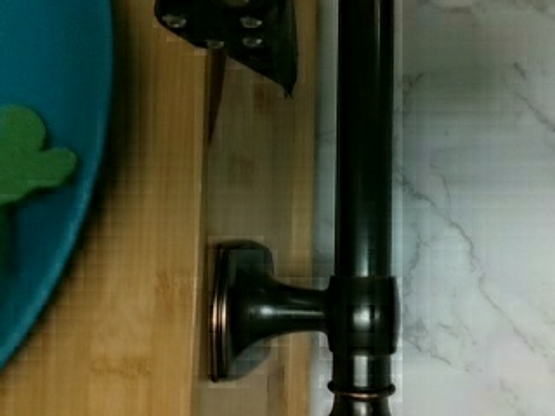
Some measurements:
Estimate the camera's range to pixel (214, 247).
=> It's about 7.5 in away.
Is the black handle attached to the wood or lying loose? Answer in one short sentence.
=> The handle is attached to the wood.
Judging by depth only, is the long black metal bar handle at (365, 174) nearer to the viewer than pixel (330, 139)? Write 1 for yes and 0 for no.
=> 1
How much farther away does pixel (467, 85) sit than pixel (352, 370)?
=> Pixel (467, 85) sits 3.2 in further back.
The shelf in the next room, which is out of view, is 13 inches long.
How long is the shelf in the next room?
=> 13 inches
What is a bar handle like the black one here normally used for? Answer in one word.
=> Pulling
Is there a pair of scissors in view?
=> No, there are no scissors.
